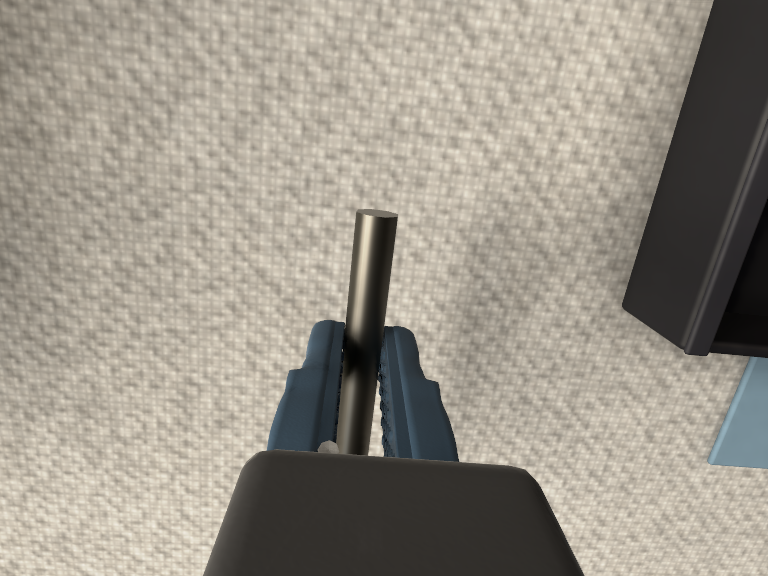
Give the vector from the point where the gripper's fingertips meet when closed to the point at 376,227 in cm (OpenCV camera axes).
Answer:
(0.6, -3.9, -2.7)

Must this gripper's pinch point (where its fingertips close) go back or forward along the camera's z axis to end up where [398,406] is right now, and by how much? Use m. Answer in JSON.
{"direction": "back", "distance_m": 0.051}

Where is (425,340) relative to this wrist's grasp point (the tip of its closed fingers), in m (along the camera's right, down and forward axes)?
(0.029, 0.007, 0.072)

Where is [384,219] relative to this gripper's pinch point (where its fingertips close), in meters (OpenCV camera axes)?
(0.008, -0.041, -0.028)

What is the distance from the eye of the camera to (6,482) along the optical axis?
0.844ft

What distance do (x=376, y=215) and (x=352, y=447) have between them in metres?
0.084

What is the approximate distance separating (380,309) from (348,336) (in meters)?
0.015

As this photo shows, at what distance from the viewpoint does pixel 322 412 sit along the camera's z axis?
11.0cm

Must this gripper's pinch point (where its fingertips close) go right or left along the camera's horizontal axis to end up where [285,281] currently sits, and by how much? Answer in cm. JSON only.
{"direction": "left", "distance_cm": 4.0}

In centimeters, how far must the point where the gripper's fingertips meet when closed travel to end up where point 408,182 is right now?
8.5

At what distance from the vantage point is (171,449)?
254mm

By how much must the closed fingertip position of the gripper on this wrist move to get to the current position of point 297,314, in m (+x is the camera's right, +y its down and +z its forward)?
(-0.036, -0.007, 0.064)

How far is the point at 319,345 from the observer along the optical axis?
0.143 meters

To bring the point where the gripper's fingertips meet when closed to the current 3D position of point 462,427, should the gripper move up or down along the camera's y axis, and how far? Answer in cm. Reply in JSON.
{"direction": "down", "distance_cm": 5.8}

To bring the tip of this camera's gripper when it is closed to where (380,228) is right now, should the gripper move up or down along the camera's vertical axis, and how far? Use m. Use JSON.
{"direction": "up", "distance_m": 0.039}

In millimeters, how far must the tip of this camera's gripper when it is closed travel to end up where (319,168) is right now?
88

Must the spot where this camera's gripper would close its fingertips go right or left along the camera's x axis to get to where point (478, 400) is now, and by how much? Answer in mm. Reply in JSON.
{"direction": "right", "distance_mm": 60}

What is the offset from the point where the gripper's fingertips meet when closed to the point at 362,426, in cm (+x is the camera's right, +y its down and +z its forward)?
(0.0, 2.9, -0.4)

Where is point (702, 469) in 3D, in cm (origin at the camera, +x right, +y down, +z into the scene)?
(19.0, 10.8, 27.4)
